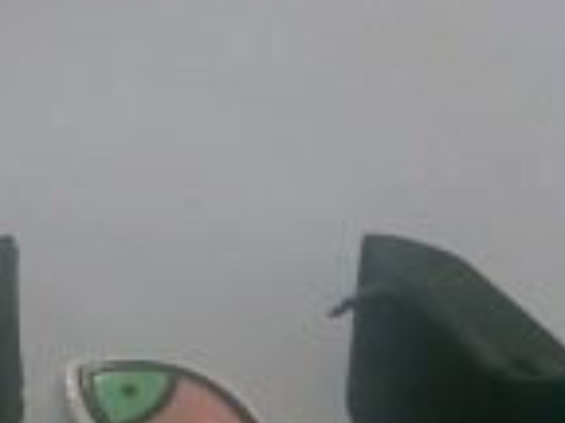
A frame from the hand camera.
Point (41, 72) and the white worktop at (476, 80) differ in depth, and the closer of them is point (41, 72).
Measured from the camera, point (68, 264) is 15.0 centimetres away.
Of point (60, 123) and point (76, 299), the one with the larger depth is point (60, 123).
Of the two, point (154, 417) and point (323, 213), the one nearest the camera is point (154, 417).
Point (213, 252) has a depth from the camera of 16.1 centimetres.
